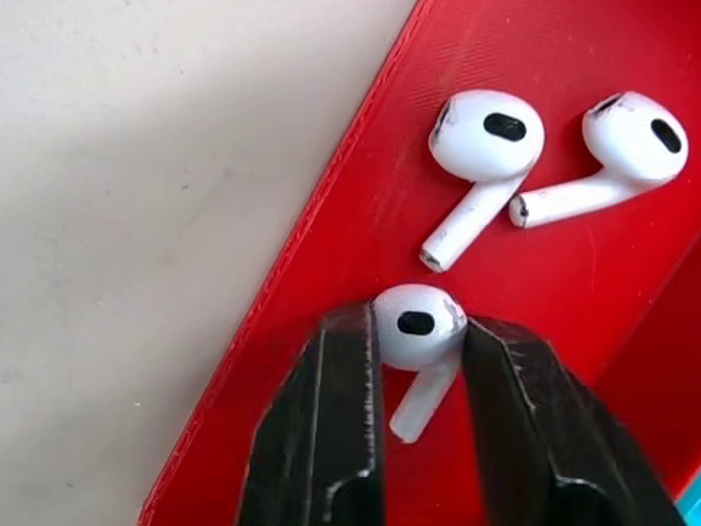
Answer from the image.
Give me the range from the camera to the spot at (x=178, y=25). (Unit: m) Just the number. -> 0.093
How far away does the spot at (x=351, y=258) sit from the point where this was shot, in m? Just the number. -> 0.101
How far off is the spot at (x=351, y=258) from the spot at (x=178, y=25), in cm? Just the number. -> 4.6
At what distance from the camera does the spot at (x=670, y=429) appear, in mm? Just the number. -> 95
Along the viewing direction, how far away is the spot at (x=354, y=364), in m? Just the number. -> 0.074
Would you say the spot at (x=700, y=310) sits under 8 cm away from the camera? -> Nope.
